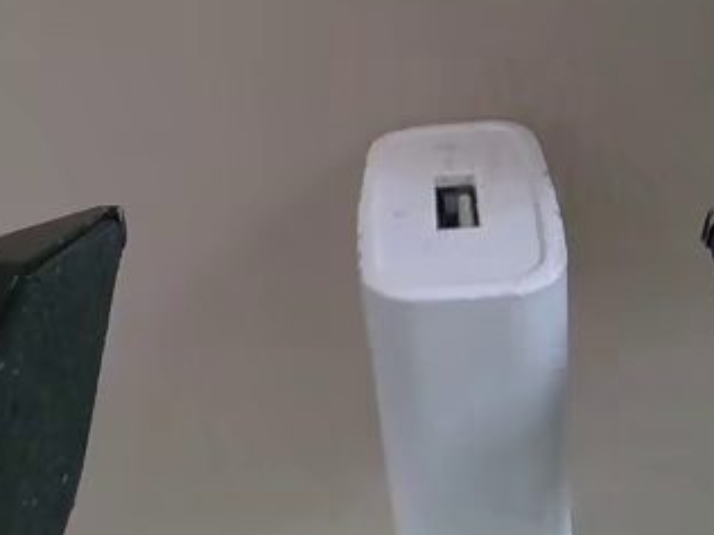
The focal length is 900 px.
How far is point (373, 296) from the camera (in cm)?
10.1
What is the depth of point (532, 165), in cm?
11.2
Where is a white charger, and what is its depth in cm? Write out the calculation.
Position in the image: (462, 339)
Opposite edges: (370, 356), (569, 343)
Size in pixels = √((569 - 370)² + (356 - 343)²) = 199 px
Actual size ≈ 2.3 cm
Depth = focal length · actual size / size in pixels = 900 · 2.3 / 199 = 10.4 cm
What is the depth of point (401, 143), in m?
0.122
